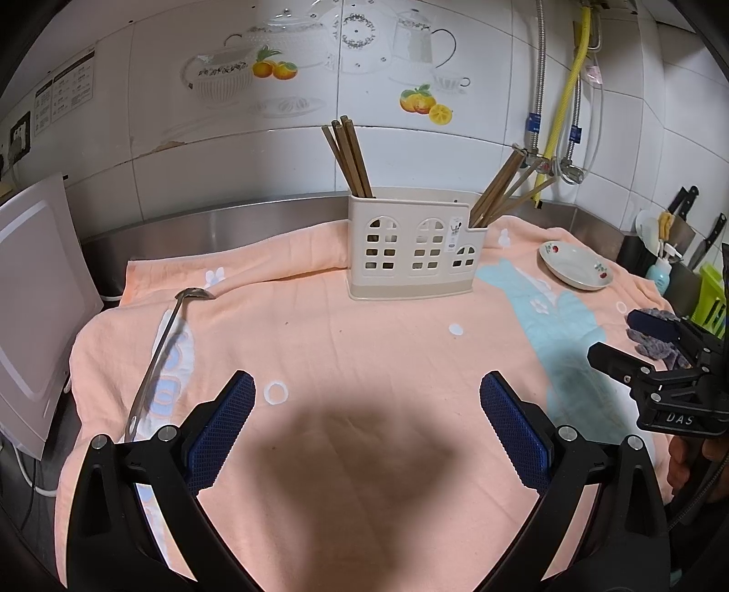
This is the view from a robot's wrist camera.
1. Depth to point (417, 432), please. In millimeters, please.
227 mm
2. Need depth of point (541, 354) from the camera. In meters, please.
0.307 m
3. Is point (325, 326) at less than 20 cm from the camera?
No
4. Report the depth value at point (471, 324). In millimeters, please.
356 mm
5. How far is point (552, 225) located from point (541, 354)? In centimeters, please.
43.3 cm
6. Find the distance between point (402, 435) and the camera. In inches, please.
8.8 in
